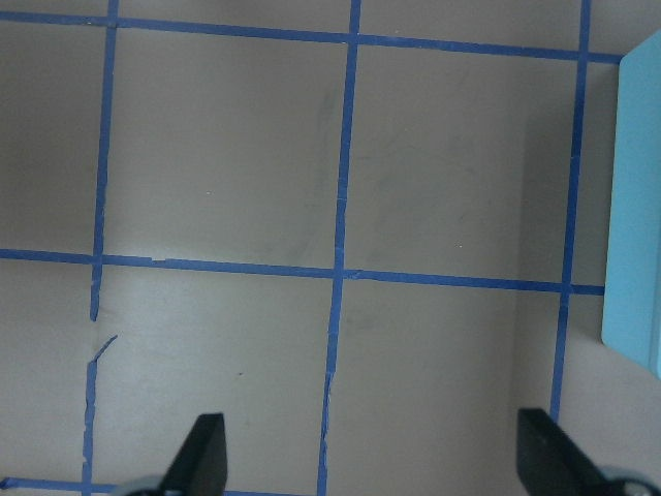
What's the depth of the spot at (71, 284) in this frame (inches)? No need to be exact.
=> 19 in
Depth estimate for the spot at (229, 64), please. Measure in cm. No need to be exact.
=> 48 cm
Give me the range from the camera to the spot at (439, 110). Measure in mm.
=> 489 mm
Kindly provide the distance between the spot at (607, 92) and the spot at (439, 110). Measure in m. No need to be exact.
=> 0.18 m
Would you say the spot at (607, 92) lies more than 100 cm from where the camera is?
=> no
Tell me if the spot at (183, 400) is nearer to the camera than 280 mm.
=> no
